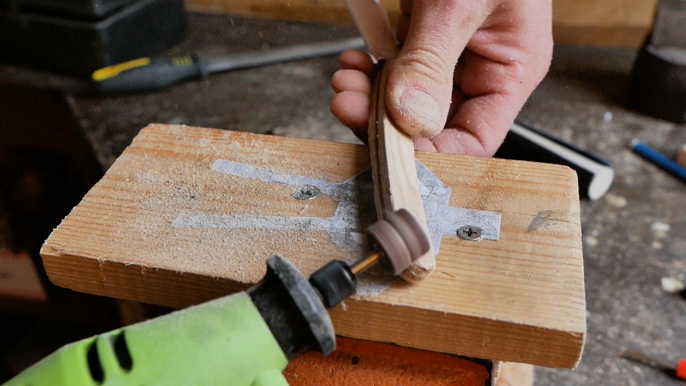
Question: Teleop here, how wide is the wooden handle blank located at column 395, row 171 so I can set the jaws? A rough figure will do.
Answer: 2 centimeters

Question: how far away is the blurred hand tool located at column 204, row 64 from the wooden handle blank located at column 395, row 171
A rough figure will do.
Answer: 43 centimeters

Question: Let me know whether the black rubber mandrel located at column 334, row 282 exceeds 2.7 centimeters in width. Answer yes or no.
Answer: no

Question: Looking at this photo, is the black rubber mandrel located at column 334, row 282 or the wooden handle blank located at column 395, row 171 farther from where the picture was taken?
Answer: the wooden handle blank

